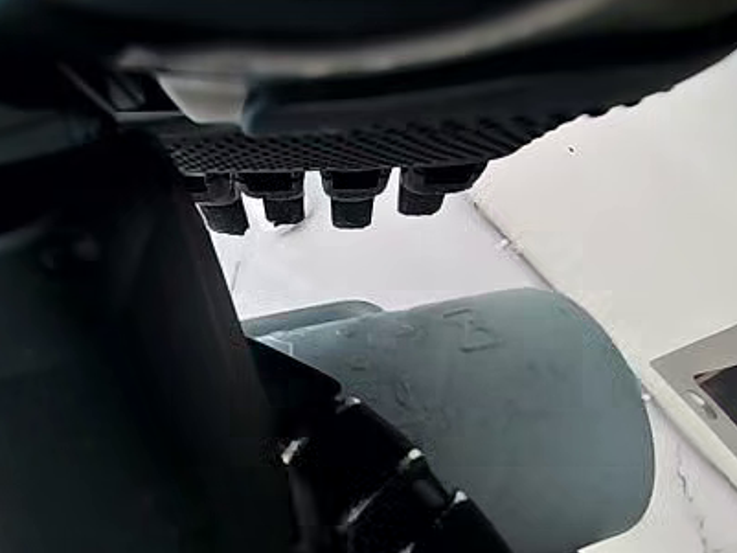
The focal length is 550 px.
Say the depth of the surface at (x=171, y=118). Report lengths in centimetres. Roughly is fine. 6
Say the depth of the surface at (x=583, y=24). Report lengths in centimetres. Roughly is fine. 5
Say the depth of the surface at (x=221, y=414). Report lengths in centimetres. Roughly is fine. 6
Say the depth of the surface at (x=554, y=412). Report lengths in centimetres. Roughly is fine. 14
